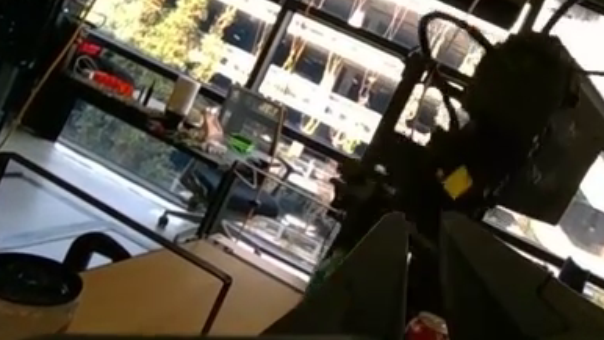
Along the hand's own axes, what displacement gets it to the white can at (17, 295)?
Left: 19.7cm, down: 10.9cm, forward: 12.3cm.
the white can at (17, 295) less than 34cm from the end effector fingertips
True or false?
True.
